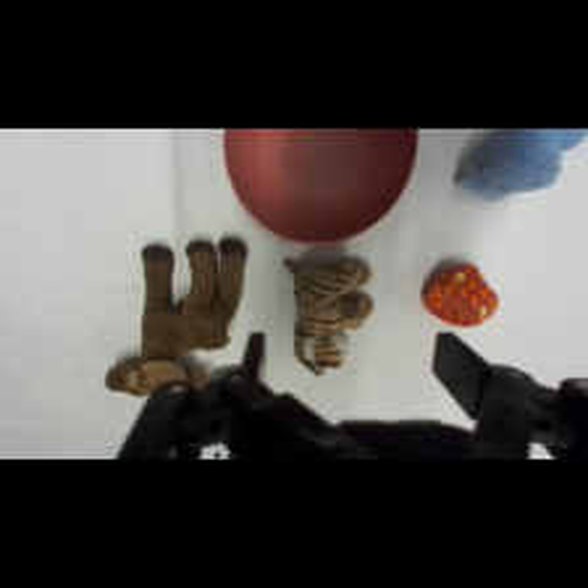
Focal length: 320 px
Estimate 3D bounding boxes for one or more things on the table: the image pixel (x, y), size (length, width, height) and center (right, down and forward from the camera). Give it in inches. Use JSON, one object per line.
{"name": "tiger plush toy", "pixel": [329, 303], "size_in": [5.3, 3.8, 3.1], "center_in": [1.8, 0.9, 14.5]}
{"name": "orange patterned beanbag", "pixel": [460, 297], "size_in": [2.6, 2.5, 2.2], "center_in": [7.4, 0.0, 14.5]}
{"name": "brown camel plush toy", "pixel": [203, 318], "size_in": [9.2, 4.8, 2.7], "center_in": [-5.6, 1.4, 15.1]}

